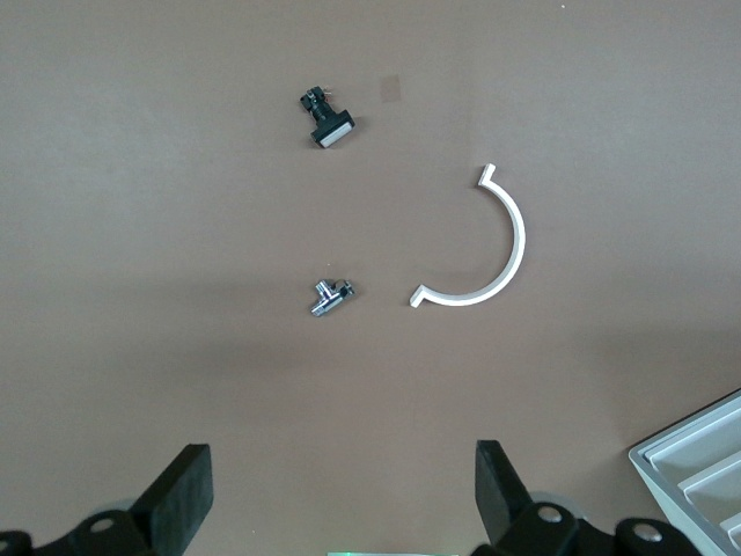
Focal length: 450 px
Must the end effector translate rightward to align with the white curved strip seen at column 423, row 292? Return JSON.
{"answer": true}
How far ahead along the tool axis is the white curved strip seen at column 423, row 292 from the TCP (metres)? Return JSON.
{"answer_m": 0.395}
